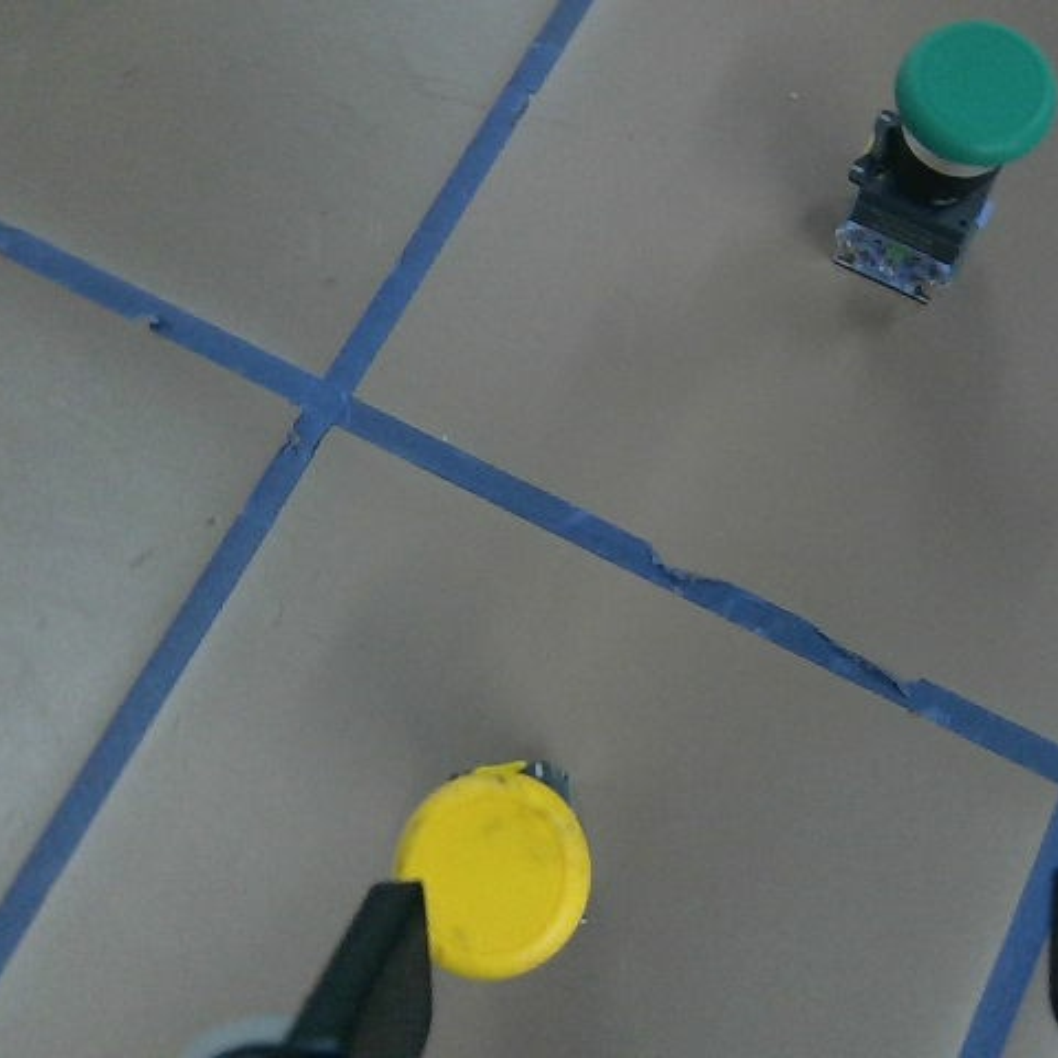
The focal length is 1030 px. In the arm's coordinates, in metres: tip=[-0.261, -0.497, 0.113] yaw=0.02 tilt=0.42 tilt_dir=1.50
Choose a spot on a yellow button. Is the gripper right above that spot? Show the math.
Yellow button: at (492, 847)
Going straight down, the gripper lands at: (688, 882)
Gap right in the picture ≈ -0.043 m
Gap up in the picture ≈ 0.009 m
Picture right, in the arm's axes = (cos(yaw), sin(yaw)) = (cos(0.02), sin(0.02)) = (1.000, 0.020)
Picture up, in the arm's axes = (-sin(yaw), cos(yaw)) = (-0.020, 1.000)
Move = gap right * picture right + gap up * picture up = -0.043 * (1.000, 0.020) + 0.009 * (-0.020, 1.000) = (-0.043, 0.008) m
New position = tip + move = (-0.261, -0.497) + (-0.043, 0.008) = (-0.304, -0.489) m
Length of the move = sqrt((-0.043)^2 + 0.008^2) = 0.044 m
Lined up (within 0.02 m)? 0.044 >= 0.02, so no
